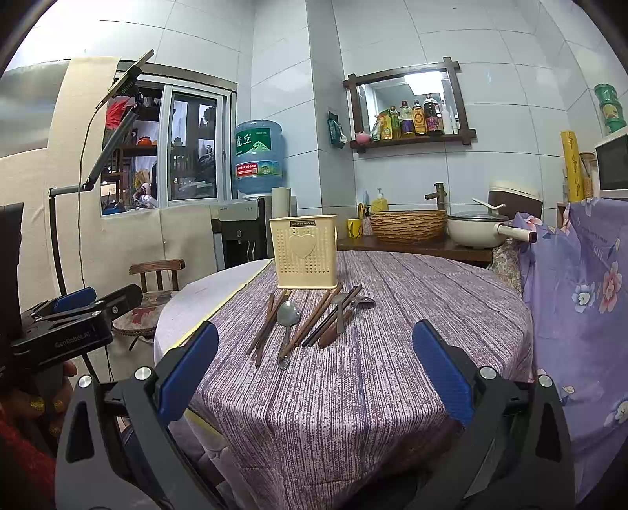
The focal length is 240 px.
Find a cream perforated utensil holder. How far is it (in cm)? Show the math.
Position in the image: (304, 241)
Opposite edges: (274, 252), (336, 251)
Span in the image = sqrt((336 - 274)^2 + (252 - 251)^2) = 62 px
Physical span ≈ 13.1 cm
Distance from the camera = focal length * physical span / span in the image = 240 * 13.1 / 62 = 50.7 cm
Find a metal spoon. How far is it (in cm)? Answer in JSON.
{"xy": [289, 316], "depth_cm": 36.0}
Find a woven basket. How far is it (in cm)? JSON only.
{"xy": [391, 225], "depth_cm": 97.4}
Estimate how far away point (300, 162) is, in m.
1.205
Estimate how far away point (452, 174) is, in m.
1.119
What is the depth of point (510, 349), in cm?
20.5
